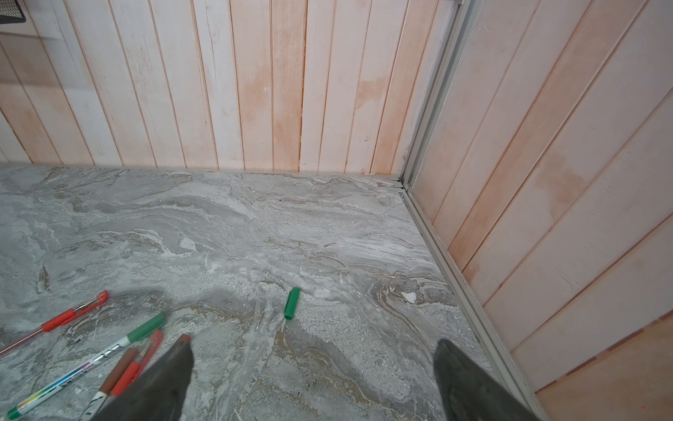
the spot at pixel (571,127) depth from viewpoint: 0.32 m
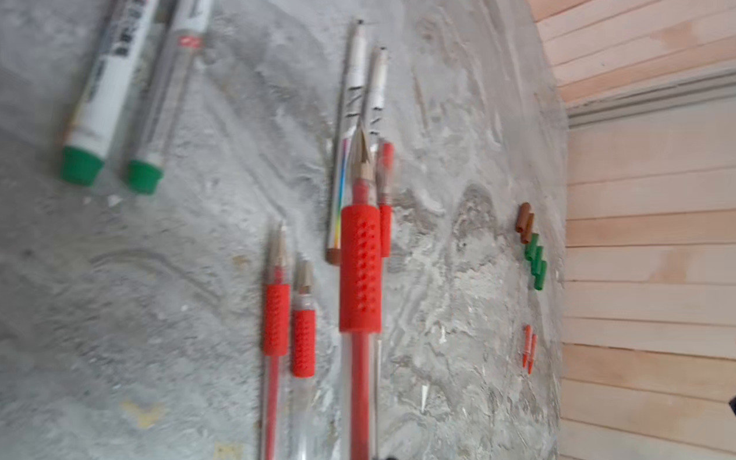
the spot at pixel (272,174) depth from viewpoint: 0.18 m
